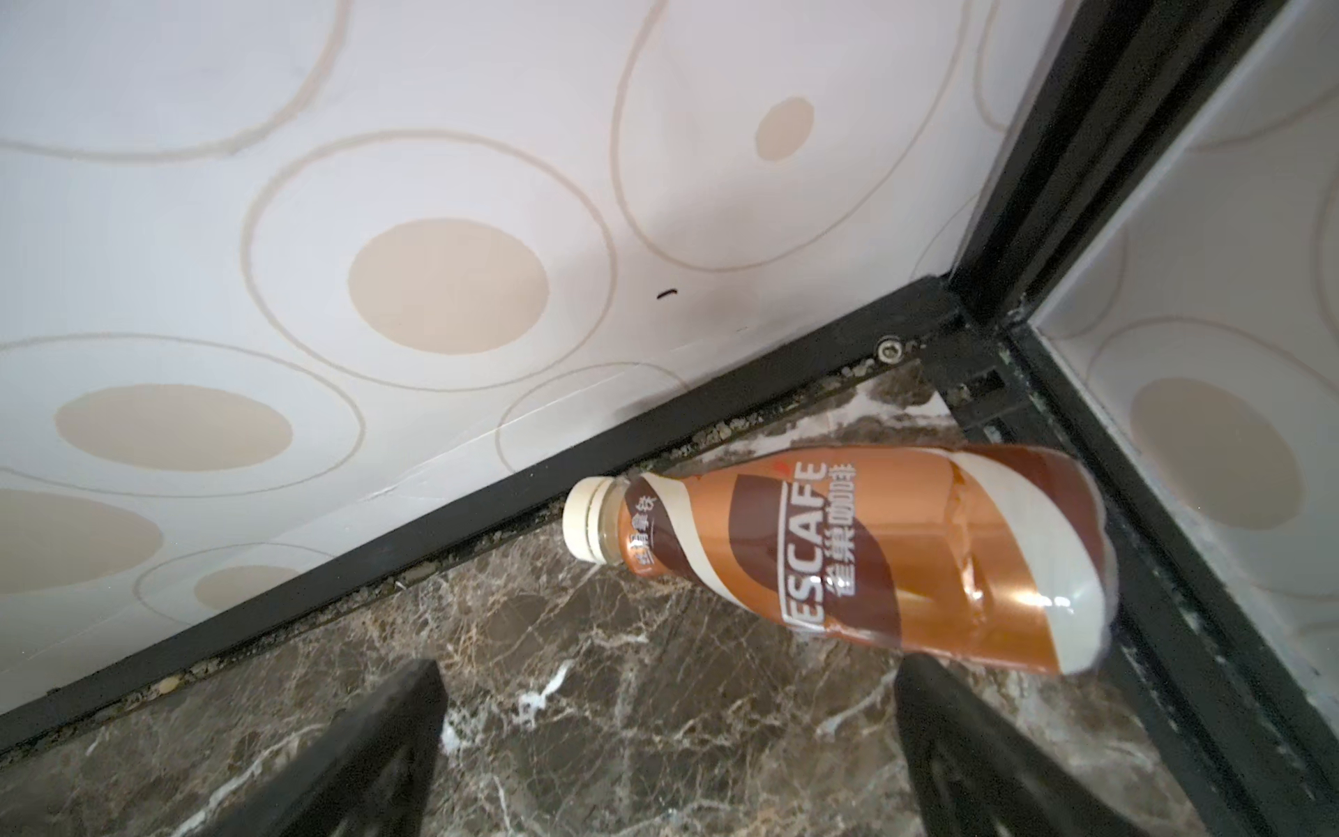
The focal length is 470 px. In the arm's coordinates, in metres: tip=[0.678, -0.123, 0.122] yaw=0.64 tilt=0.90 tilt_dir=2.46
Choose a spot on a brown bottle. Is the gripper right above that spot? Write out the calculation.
Brown bottle: at (941, 550)
Where the gripper would land: (737, 653)
Offset right in the picture ≈ 0.063 m
Offset up in the picture ≈ 0.026 m
Picture right, in the arm's axes = (cos(yaw), sin(yaw)) = (cos(0.64), sin(0.64)) = (0.802, 0.597)
Picture up, in the arm's axes = (-sin(yaw), cos(yaw)) = (-0.597, 0.802)
Move = offset right * picture right + offset up * picture up = 0.063 * (0.802, 0.597) + 0.026 * (-0.597, 0.802) = (0.035, 0.058) m
New position = tip + move = (0.678, -0.123) + (0.035, 0.058) = (0.713, -0.065) m
Distance to move = sqrt(0.035^2 + 0.058^2) = 0.068 m
Lined up (within 0.02 m)? 0.068 >= 0.02, so no
